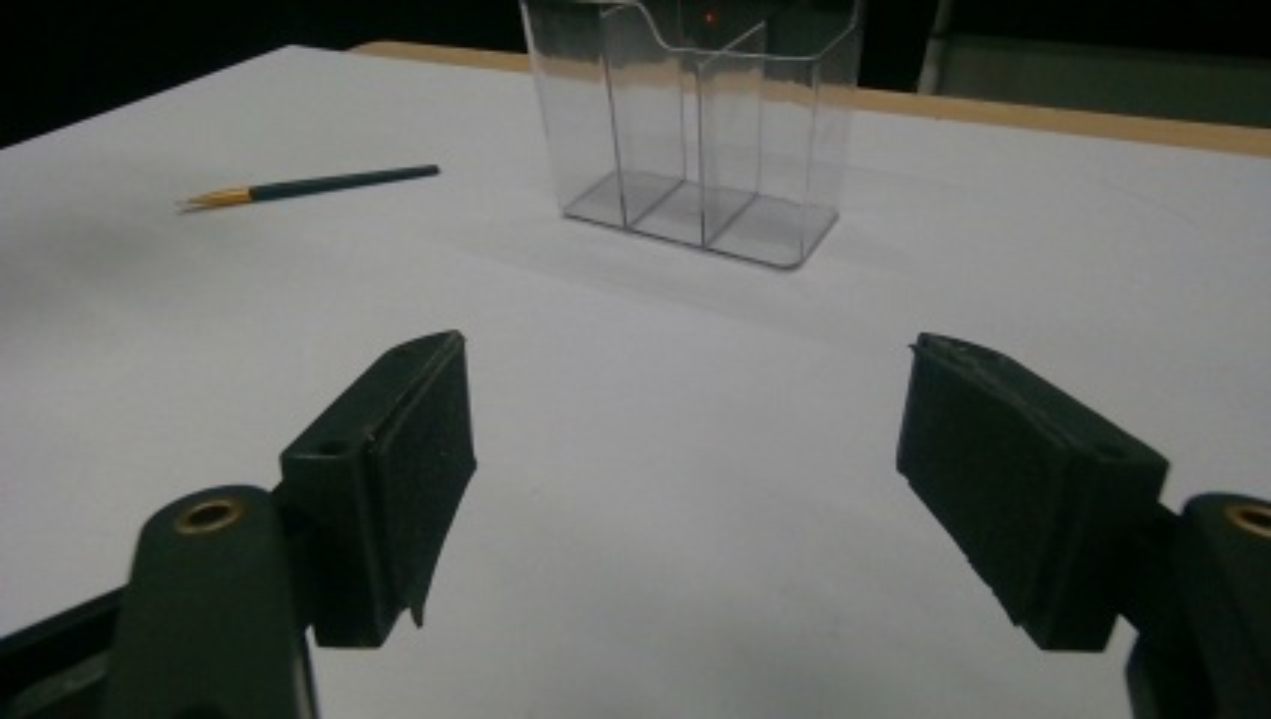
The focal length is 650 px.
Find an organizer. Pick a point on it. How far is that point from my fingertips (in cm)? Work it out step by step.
Where the fingertips would meet: pixel (686, 397), depth ≈ 11.2 cm
Organizer: pixel (693, 88), depth ≈ 24.2 cm
Ahead = object depth - fingertip depth = 24.2 - 11.2 = 13.0 cm
Right of the fingertips ≈ 1.3 cm
Down from the fingertips ≈ -10.7 cm
Distance = √(ahead² + right² + down²) = √(13.0² + 1.3² + (-10.7)²) = 16.9 cm
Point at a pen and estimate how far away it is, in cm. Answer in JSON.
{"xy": [277, 190], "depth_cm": 37.2}
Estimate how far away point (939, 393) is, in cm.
9.3
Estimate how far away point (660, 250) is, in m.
0.295
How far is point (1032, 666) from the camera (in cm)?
14.8
